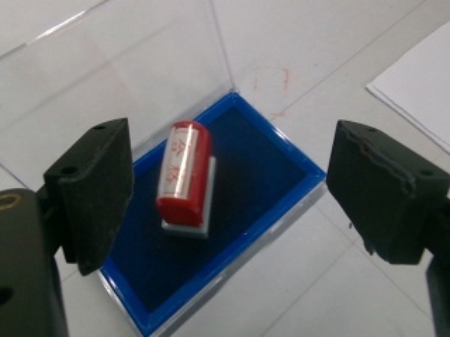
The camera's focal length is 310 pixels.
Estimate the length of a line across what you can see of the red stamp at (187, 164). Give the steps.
Real size ≈ 5.9 cm
Endpoints: (180, 234), (192, 121)
Size in the image = sqrt((192 - 180)^2 + (234 - 121)^2) = 114 px
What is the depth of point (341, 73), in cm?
22.9
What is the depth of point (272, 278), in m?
0.173
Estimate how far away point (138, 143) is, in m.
0.210
